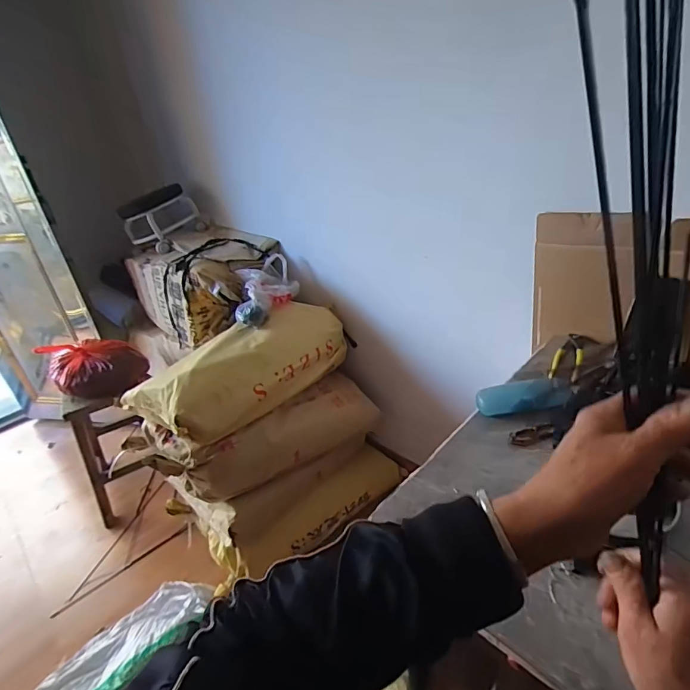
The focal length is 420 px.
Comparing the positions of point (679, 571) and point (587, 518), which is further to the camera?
point (679, 571)

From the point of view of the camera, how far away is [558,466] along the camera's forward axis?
0.847ft

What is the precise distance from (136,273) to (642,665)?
6.613ft

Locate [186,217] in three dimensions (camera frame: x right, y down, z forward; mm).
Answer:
(-734, -590, 1929)

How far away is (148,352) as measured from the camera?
1844 millimetres

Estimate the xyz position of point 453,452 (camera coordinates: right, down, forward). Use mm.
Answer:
(162, 161, 624)

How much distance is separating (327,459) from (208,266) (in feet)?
2.57

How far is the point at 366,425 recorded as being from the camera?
1.51 m

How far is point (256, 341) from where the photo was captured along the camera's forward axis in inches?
49.94

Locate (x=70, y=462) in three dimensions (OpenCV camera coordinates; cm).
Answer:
(-125.0, 53.3, 189.3)

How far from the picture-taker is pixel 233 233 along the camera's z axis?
2001 mm

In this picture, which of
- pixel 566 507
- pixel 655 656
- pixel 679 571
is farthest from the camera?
pixel 679 571

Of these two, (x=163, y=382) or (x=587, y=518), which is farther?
(x=163, y=382)

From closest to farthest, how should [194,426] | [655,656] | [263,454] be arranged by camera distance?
[655,656] → [194,426] → [263,454]

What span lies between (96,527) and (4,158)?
1.54m

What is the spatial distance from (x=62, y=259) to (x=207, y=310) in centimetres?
103.7

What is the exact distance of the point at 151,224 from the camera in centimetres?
174.1

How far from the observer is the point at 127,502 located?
1.79 m

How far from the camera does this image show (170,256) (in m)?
1.66

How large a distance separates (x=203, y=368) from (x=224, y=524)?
1.504ft

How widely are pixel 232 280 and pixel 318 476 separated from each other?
0.77 metres

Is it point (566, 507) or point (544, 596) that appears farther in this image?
point (544, 596)

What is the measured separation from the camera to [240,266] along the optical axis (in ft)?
5.15
